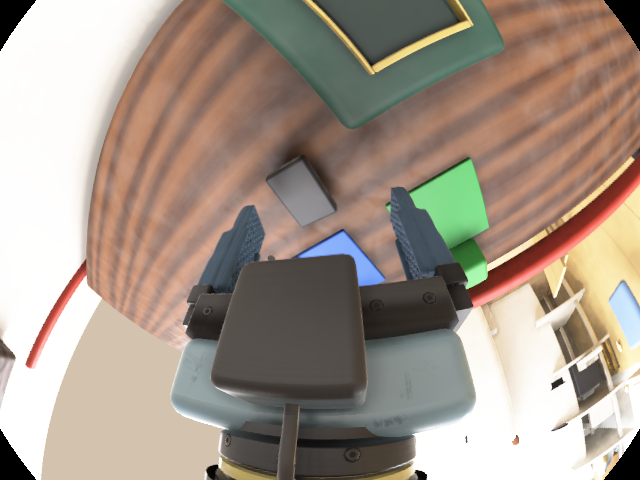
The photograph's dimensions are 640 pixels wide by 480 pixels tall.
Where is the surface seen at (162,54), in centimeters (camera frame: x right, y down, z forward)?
(-14.3, -16.8, 11.6)

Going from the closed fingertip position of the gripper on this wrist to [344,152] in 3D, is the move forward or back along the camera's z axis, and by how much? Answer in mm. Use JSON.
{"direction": "forward", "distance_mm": 26}

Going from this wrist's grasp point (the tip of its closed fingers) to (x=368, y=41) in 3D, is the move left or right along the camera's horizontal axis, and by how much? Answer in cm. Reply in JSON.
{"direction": "right", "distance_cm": 2.1}

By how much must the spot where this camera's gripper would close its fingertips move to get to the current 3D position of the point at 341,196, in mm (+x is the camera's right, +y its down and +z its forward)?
(18, -22, 55)

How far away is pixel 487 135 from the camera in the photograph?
0.154m

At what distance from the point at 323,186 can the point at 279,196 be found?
0.129 ft

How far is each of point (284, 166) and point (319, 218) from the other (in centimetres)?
5.7

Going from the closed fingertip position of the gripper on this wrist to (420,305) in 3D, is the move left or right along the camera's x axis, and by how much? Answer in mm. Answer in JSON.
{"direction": "right", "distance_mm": 29}

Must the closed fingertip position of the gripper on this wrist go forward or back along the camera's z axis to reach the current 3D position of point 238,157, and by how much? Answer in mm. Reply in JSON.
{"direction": "forward", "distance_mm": 32}

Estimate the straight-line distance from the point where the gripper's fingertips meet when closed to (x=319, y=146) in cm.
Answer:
6.5

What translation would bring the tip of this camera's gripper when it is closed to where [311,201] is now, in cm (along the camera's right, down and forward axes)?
(-1.0, -1.3, 3.6)

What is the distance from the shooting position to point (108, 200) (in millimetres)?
220

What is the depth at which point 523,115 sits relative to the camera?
0.430 feet

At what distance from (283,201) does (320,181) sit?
37 millimetres

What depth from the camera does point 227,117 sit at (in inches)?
6.44

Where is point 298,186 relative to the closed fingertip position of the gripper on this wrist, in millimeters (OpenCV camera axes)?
(-21, -25, 27)

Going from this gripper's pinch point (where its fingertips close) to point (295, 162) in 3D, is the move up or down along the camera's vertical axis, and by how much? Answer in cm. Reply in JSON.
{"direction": "up", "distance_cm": 4.2}

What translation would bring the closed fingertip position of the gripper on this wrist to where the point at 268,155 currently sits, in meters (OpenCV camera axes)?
(-0.049, -0.056, 0.030)

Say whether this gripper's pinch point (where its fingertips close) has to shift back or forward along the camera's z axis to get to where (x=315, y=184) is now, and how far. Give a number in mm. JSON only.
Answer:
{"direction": "forward", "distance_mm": 25}

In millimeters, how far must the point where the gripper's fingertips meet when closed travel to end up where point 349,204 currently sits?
67
